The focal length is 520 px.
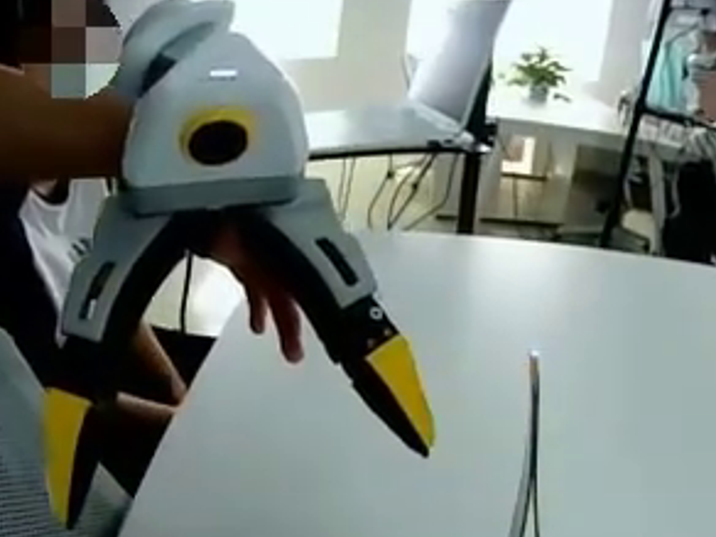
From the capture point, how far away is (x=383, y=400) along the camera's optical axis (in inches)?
8.17

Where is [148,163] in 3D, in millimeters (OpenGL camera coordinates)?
(-83, 43, -189)

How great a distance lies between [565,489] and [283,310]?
0.22m

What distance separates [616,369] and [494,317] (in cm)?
13.9

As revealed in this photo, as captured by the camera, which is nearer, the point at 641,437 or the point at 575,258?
the point at 641,437

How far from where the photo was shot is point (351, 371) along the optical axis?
8.40 inches

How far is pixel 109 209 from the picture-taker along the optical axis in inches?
8.34

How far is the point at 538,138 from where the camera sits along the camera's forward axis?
2.10 metres

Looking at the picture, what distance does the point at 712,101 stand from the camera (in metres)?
1.66

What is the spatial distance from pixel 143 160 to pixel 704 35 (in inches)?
80.91

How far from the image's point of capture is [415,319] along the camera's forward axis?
0.52 m

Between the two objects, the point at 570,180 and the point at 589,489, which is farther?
the point at 570,180

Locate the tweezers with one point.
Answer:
(530, 501)

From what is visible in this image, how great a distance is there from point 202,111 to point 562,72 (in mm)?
3147

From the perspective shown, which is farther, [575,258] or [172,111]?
[575,258]

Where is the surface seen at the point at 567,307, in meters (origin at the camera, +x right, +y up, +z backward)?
(0.232, -0.041, -0.545)

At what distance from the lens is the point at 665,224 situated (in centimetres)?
206.4

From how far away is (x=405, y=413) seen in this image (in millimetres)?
201
